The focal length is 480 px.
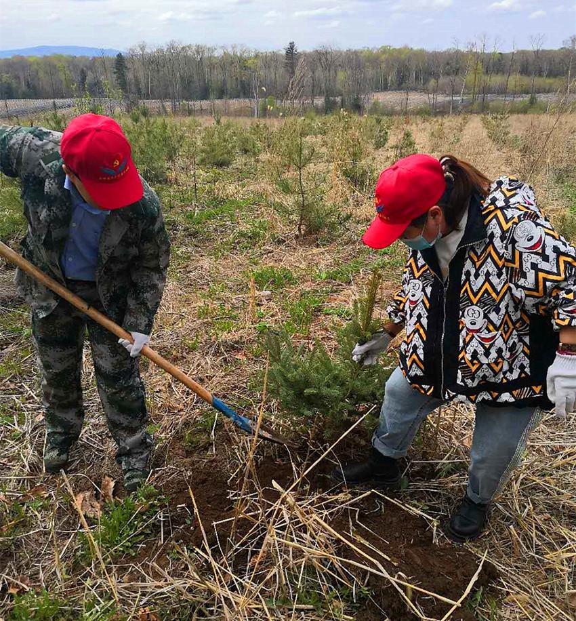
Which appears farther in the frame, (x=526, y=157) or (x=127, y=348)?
(x=526, y=157)

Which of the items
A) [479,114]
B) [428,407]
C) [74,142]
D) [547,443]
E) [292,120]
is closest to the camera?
[74,142]

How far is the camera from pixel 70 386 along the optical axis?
2.47m

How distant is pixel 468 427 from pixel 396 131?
52.1 ft

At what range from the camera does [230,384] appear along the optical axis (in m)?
3.33

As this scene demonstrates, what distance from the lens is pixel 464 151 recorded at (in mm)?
10625

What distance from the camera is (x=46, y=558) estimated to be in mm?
2148

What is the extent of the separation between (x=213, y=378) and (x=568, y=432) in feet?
7.53

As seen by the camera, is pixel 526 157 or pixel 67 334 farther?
pixel 526 157

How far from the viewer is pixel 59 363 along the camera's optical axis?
2357mm

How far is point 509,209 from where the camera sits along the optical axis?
1567mm

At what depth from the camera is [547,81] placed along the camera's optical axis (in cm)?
3719

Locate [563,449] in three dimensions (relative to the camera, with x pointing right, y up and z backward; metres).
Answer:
(1.59, -0.80, -2.75)

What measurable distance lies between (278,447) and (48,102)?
112 ft

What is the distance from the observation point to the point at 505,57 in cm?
4278

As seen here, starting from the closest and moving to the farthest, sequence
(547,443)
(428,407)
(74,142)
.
(74,142) → (428,407) → (547,443)

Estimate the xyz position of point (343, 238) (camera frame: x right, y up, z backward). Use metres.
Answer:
(0.74, 0.95, -6.32)

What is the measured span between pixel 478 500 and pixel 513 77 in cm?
4690

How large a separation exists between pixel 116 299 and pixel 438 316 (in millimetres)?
1485

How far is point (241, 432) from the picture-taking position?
109 inches

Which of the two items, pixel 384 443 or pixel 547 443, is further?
pixel 547 443

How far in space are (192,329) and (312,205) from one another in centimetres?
286

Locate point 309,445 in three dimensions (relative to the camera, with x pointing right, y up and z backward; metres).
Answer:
(0.11, -0.68, -2.38)
